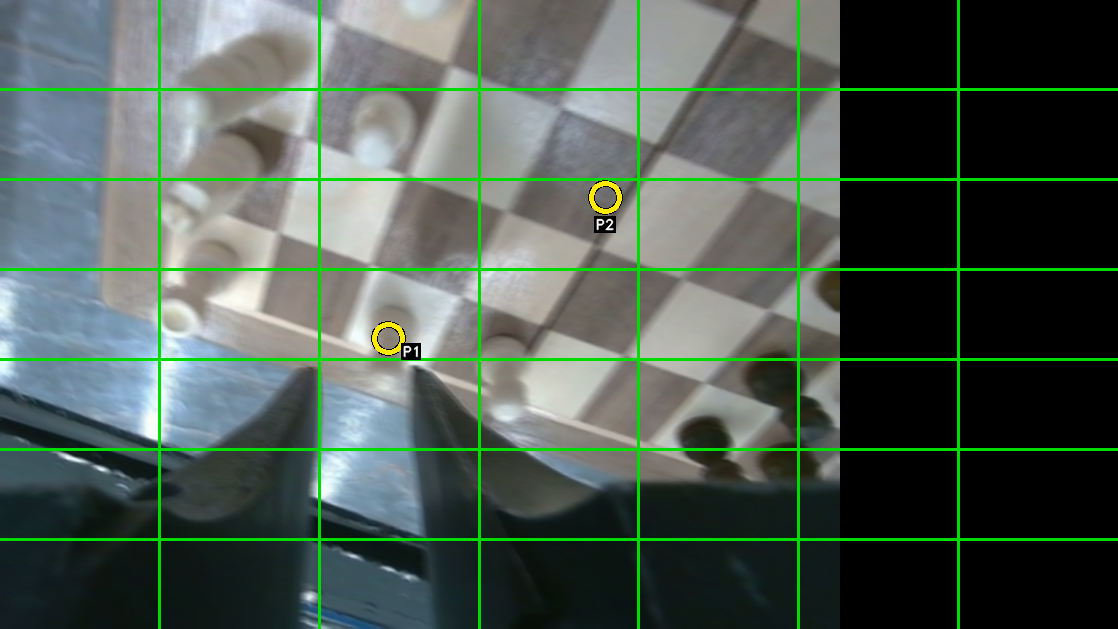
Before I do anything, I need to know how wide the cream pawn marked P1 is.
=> 15 millimetres
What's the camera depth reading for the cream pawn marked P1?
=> 176 millimetres
